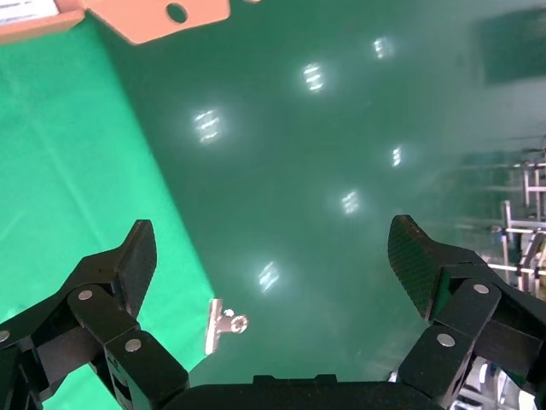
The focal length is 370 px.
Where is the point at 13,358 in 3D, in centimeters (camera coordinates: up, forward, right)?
(-3.3, 7.6, -5.7)

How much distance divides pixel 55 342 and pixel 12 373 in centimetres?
1.6

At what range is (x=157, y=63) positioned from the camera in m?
0.49

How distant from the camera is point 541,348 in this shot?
9.4 cm

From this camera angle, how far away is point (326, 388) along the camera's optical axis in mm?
69

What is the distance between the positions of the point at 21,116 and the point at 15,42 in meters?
0.07

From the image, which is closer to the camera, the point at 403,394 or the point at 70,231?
the point at 403,394

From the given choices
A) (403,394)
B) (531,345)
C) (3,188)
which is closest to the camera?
(403,394)

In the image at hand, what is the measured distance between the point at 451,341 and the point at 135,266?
93mm

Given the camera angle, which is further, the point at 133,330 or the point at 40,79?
the point at 40,79

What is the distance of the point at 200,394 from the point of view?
0.220 feet

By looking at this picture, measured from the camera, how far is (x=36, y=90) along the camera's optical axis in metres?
0.36

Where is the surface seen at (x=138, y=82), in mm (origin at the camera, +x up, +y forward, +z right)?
(157, 468, -173)

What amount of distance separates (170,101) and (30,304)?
0.30 metres

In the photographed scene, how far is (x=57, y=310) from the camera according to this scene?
9.4 centimetres

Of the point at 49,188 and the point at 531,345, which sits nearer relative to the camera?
the point at 531,345

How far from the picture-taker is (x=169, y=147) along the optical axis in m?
0.51

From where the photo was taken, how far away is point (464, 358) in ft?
0.26

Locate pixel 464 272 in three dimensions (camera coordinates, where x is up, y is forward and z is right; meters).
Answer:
(-0.020, 0.112, 0.056)

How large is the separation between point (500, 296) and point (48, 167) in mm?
406

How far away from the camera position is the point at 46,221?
37.2 cm

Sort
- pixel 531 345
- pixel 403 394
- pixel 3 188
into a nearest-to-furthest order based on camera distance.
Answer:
pixel 403 394
pixel 531 345
pixel 3 188
